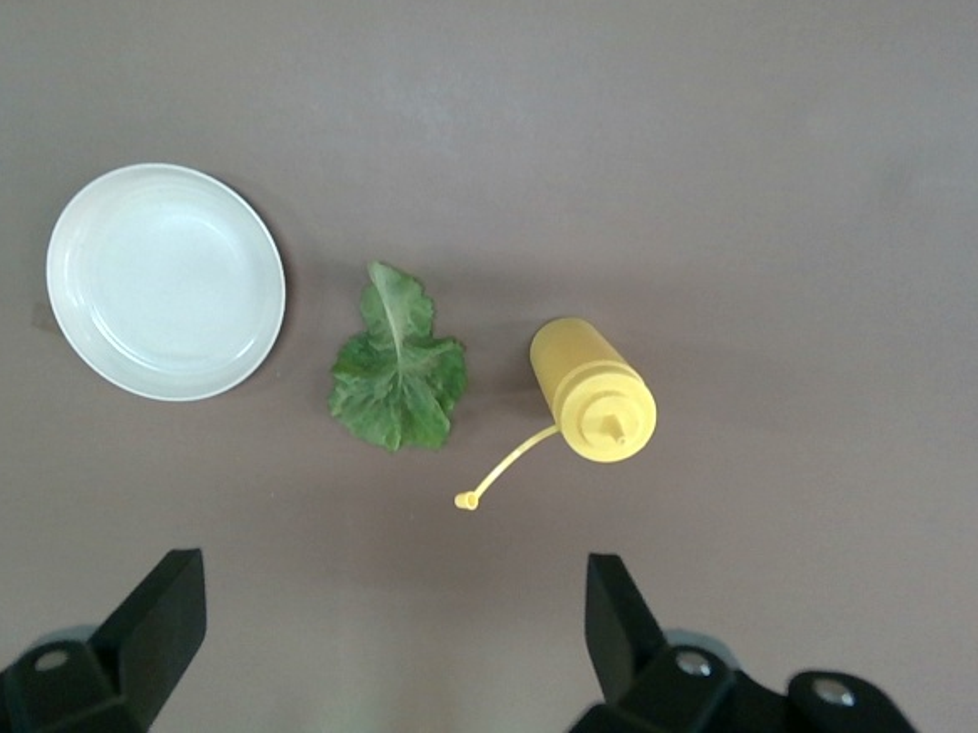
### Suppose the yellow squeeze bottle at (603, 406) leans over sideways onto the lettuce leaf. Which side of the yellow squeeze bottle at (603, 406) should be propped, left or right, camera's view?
Left.

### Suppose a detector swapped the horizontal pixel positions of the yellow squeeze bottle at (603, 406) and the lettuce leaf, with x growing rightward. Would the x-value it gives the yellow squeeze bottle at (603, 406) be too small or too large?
Too small.

